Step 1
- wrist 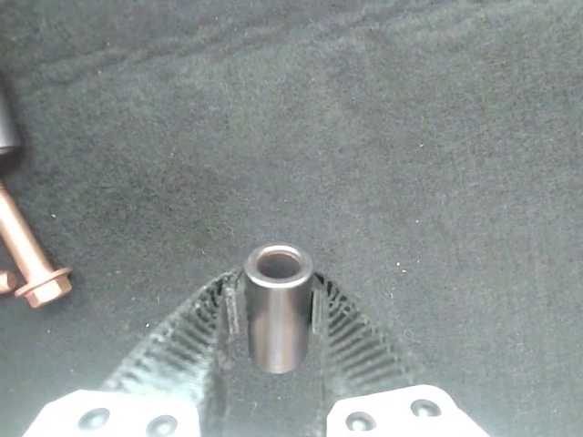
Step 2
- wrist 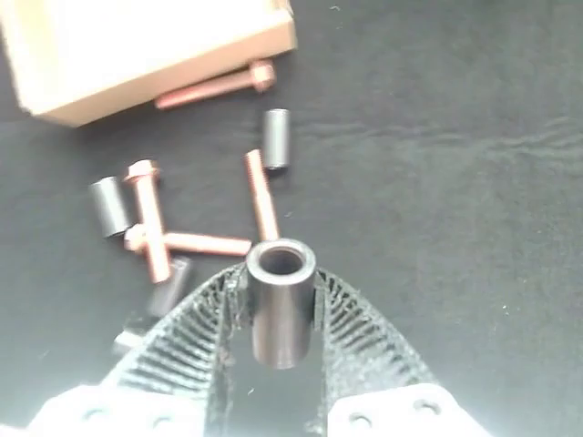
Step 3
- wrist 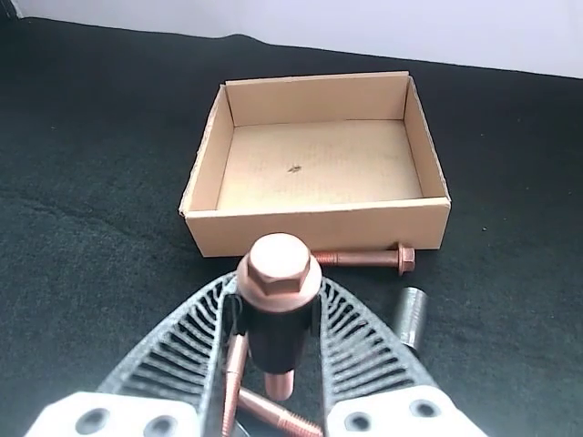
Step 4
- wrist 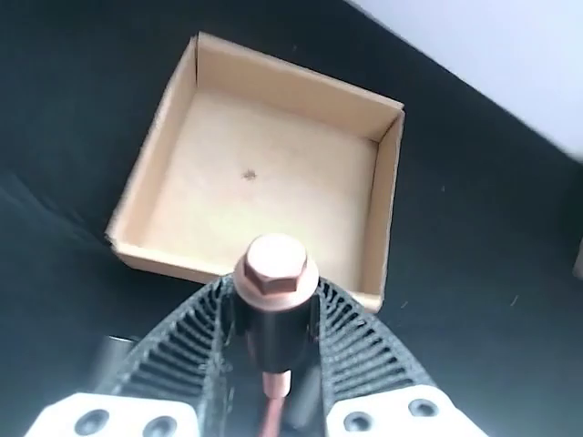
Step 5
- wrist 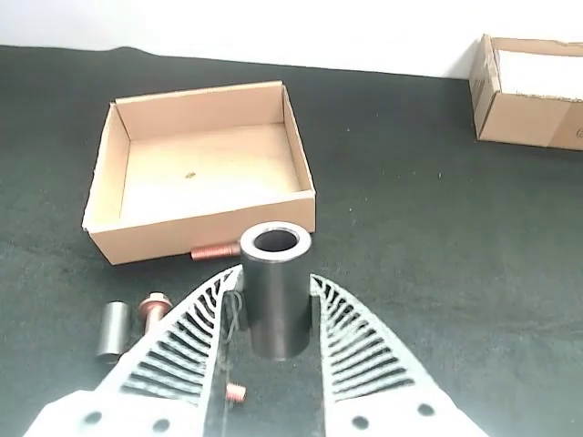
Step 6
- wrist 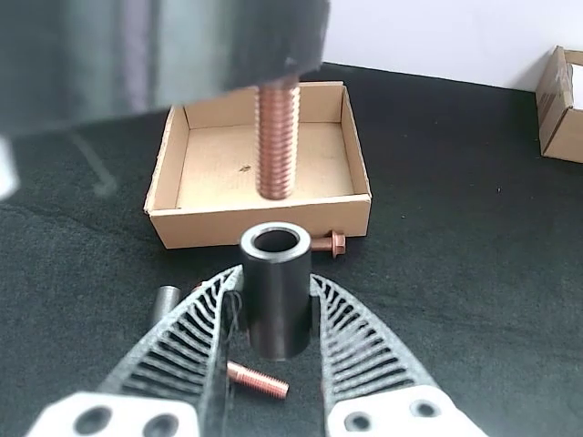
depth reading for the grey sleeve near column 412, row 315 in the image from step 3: 0.229 m
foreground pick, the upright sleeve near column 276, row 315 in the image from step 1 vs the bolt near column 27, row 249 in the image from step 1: the upright sleeve
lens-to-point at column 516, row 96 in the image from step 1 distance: 0.166 m
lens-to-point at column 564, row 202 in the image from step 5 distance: 0.335 m
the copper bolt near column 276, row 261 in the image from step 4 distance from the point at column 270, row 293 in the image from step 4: 0.009 m
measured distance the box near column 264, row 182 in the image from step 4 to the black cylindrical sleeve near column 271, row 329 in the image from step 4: 0.187 m
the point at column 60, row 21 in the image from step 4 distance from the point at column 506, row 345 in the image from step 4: 0.405 m
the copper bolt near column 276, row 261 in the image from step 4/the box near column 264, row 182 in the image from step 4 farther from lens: the box
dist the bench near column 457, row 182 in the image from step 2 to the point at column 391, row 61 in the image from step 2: 0.086 m
